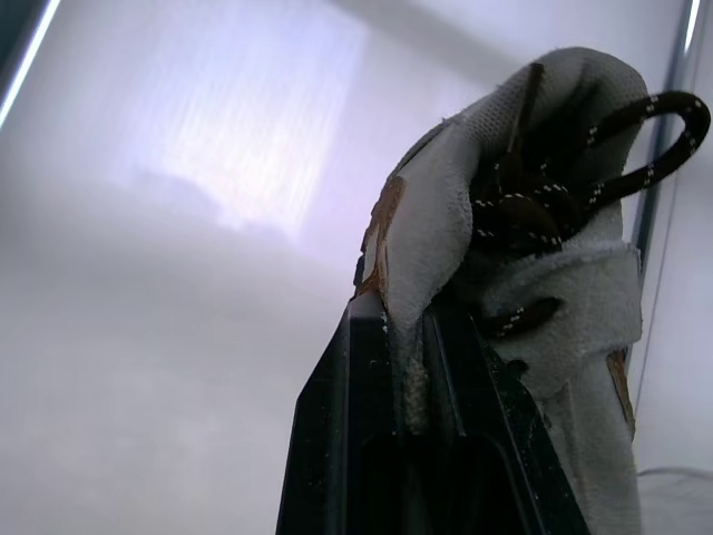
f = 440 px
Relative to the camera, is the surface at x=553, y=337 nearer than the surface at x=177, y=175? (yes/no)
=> Yes
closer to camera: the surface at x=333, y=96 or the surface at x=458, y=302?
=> surface at x=458, y=302
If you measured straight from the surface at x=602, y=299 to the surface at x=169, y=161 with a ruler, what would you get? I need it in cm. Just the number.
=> 74.5
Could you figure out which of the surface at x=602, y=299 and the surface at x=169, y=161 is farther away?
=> surface at x=169, y=161
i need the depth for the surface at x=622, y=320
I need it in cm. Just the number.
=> 8.4
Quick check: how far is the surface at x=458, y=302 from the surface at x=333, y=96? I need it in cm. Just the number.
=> 77.0
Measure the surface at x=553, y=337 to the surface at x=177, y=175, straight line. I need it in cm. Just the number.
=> 73.2
